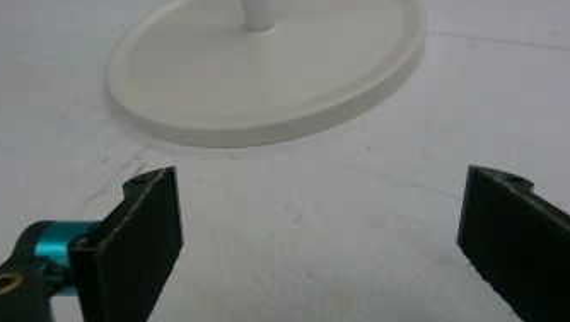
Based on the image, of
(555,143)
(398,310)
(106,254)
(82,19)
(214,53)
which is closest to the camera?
(106,254)

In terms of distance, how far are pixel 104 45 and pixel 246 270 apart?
24.0cm

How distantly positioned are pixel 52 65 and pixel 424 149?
0.27 meters

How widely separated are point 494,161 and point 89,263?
0.15 meters

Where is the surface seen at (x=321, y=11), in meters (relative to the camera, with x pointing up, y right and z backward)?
(0.098, 0.024, -0.244)

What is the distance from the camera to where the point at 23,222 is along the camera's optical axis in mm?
165

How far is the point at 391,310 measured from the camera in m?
0.11

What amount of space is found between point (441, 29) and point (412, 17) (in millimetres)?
23

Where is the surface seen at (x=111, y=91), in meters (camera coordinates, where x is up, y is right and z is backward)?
(0.041, -0.101, -0.217)

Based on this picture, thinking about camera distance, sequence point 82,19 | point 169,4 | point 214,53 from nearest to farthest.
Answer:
point 214,53 < point 169,4 < point 82,19

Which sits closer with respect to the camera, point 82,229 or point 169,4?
point 82,229

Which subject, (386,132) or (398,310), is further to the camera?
(386,132)

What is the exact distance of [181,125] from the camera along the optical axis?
0.603ft

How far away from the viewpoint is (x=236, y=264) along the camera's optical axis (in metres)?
0.13

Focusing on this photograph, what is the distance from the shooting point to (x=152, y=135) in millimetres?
196

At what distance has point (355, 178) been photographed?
154 mm

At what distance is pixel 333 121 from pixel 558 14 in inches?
6.24

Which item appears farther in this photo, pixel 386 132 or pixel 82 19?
pixel 82 19

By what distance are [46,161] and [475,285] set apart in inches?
8.14

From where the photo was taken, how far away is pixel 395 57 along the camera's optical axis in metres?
0.20

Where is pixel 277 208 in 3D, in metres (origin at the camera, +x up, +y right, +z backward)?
(-0.019, -0.003, -0.149)

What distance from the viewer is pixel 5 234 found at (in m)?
0.16

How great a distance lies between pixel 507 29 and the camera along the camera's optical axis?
21.8 centimetres
